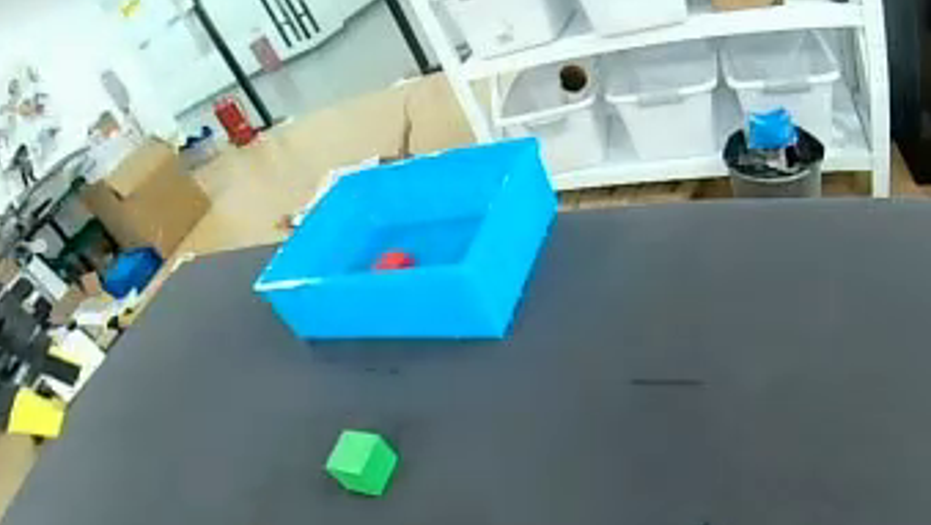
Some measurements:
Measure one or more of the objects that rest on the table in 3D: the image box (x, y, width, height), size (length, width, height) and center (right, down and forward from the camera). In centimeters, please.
- green cube: [327, 429, 71, 69], [3.5, 3.3, 2.6], [-6.7, 13.0, 35.6] cm

